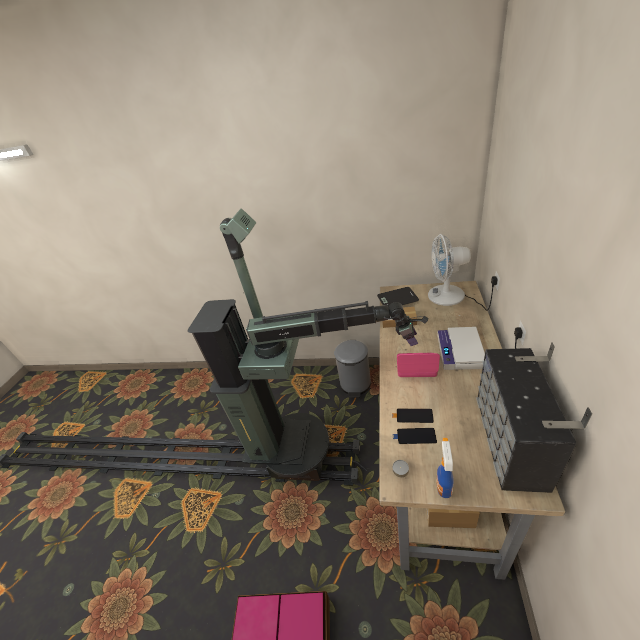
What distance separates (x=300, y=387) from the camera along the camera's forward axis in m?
2.899

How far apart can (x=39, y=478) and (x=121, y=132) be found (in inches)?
98.72

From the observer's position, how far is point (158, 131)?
2030 mm

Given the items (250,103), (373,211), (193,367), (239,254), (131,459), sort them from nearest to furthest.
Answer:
(239,254), (250,103), (373,211), (131,459), (193,367)

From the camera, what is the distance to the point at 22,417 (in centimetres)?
315.6

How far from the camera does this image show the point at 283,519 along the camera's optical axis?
210.0 centimetres

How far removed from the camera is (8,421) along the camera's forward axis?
3.145 m

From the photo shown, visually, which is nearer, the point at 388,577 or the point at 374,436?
the point at 388,577

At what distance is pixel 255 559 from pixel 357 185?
2198 mm

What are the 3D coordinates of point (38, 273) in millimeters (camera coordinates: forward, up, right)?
(2833, 373, -2259)

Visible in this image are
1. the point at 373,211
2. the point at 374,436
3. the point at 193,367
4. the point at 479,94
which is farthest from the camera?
the point at 193,367

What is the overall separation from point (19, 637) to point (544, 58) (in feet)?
11.544

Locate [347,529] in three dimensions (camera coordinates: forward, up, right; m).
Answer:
(2.000, -1.187, 0.156)

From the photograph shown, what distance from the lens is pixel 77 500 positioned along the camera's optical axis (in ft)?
7.937

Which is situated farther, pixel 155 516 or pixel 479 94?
pixel 155 516

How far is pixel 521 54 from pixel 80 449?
360.5 cm

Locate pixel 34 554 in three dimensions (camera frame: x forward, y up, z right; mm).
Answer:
(2176, -1446, -1760)

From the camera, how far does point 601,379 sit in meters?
0.952

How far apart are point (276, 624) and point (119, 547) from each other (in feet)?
3.701

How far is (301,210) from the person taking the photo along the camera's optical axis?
7.266ft

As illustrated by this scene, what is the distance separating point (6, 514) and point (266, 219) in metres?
2.688

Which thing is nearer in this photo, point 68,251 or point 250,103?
point 250,103

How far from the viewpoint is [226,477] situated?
93.45 inches
